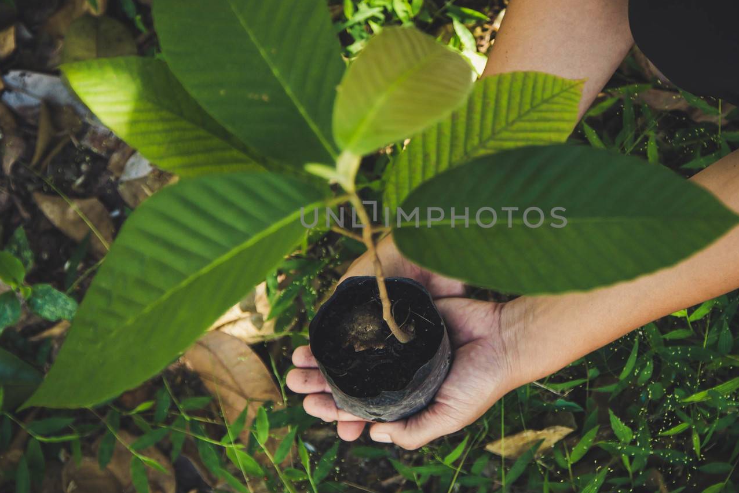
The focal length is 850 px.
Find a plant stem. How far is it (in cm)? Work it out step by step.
Location: (378, 271)
Opposite edges: (352, 191), (400, 341)
Size in the image = sqrt((400 - 352)^2 + (341 - 191)^2) = 157 px
Actual size ≈ 10.7 cm
Depth = focal length * actual size / size in the image = 850 * 10.7 / 157 = 57.9 cm
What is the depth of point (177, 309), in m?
0.421
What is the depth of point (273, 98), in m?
0.478
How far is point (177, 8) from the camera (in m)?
0.476
